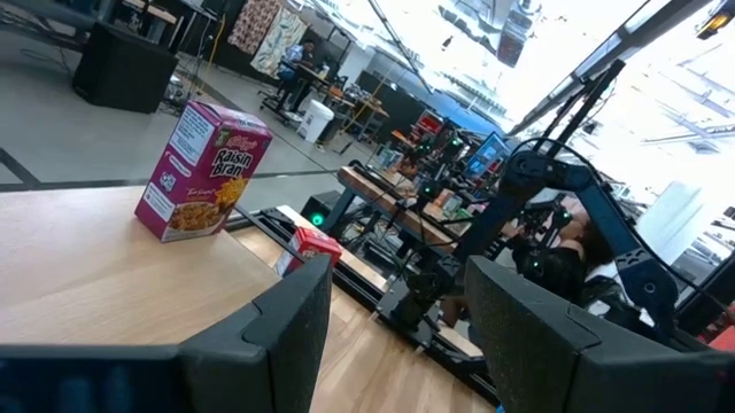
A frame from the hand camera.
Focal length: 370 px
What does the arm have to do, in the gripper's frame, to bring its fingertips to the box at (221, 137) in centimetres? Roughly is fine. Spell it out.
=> Thirteen centimetres to the left, one centimetre up and twenty-one centimetres forward
